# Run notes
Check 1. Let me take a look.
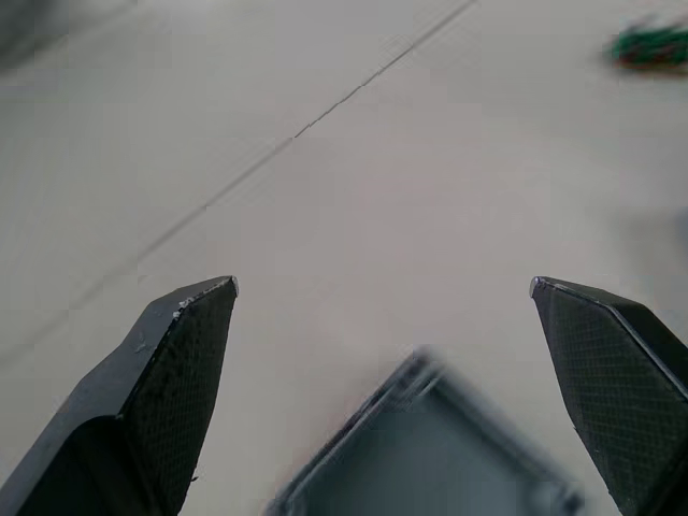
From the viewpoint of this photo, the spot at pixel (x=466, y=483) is 14 cm away.
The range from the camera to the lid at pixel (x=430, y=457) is 15 cm.
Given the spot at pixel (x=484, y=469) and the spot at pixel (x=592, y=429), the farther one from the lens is the spot at pixel (x=484, y=469).
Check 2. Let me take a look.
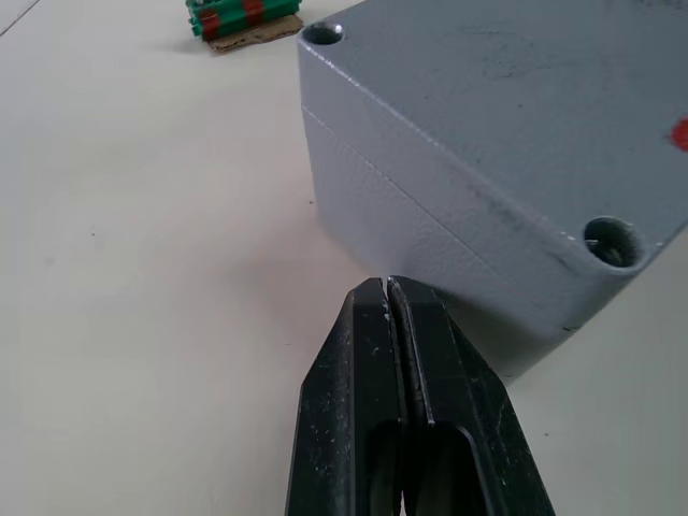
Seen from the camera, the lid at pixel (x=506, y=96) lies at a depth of 7 cm.
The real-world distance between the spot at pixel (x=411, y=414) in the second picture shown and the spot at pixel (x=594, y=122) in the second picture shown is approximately 6 cm.
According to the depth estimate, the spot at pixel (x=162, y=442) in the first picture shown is 6 cm from the camera.
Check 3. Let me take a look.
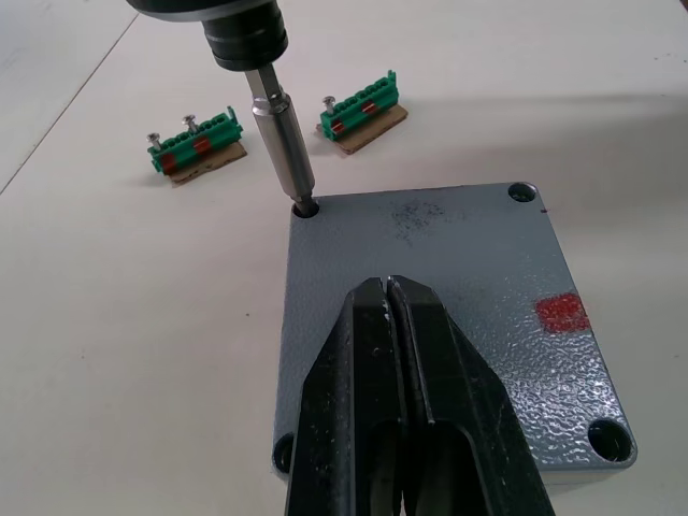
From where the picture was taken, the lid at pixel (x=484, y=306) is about 10 cm away.
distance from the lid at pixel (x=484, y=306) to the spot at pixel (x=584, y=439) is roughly 3 cm
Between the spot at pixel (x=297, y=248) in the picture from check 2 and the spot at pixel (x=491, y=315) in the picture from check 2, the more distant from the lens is the spot at pixel (x=297, y=248) in the picture from check 2.
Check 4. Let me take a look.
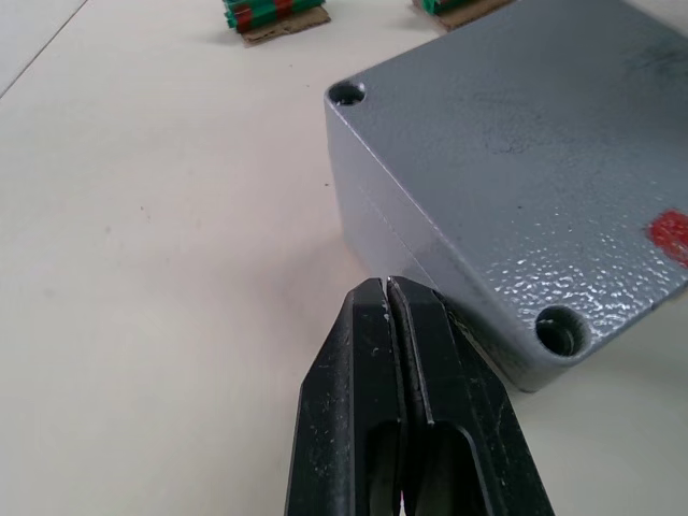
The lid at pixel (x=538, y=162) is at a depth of 8 cm.
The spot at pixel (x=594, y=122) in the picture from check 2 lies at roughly 7 cm from the camera.
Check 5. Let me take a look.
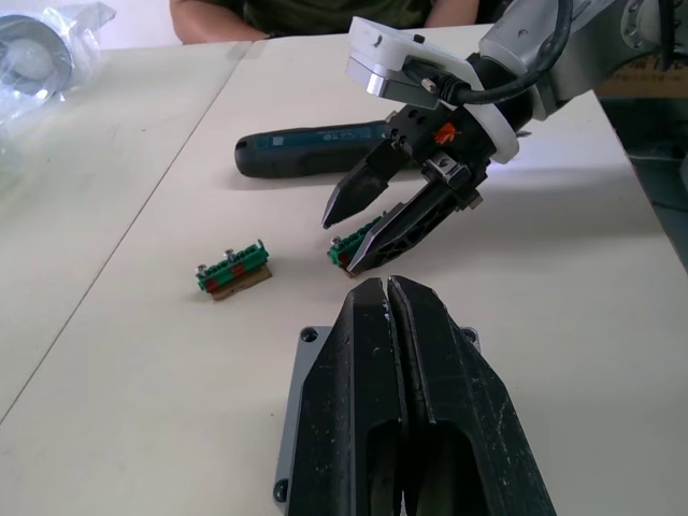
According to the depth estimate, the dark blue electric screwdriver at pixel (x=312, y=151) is 34 cm from the camera.
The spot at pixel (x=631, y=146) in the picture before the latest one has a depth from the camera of 8 cm.
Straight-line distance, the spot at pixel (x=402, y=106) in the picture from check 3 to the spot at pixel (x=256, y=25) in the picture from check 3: 18 cm.
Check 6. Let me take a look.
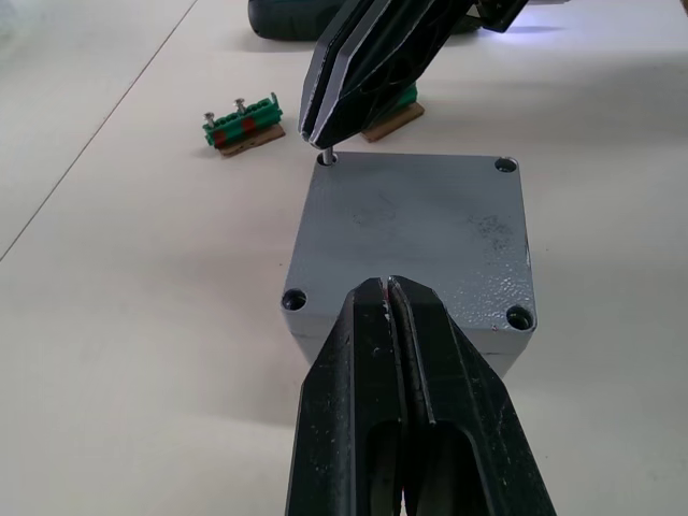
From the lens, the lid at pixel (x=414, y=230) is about 14 cm away.
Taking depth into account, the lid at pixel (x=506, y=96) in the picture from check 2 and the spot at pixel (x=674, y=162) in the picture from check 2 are 3 cm apart.
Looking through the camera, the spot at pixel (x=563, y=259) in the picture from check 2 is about 6 cm away.
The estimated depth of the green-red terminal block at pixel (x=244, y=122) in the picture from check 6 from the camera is 26 cm.
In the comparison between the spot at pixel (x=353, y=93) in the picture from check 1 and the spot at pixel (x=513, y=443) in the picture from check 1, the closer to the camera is the spot at pixel (x=513, y=443) in the picture from check 1.
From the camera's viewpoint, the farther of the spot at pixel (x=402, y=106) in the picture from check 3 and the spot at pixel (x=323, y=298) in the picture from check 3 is the spot at pixel (x=402, y=106) in the picture from check 3.
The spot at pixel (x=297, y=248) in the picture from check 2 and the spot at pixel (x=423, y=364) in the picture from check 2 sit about 7 cm from each other.
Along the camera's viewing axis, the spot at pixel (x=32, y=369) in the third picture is 17 cm out.
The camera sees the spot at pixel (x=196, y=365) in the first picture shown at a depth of 8 cm.
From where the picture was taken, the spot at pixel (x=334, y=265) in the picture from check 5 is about 29 cm away.
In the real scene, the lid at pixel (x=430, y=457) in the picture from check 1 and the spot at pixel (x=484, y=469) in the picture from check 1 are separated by 2 cm, point to point.
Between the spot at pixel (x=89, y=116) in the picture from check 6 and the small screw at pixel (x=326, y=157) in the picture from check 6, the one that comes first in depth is the small screw at pixel (x=326, y=157) in the picture from check 6.
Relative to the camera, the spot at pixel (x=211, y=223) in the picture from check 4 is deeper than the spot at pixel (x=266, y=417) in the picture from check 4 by 3 cm.
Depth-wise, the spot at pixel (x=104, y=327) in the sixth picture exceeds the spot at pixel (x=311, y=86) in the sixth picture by 7 cm.
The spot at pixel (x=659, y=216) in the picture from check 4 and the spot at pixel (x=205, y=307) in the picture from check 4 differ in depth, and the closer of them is the spot at pixel (x=659, y=216) in the picture from check 4.
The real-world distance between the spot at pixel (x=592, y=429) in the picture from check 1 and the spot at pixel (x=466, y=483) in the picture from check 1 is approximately 8 cm.
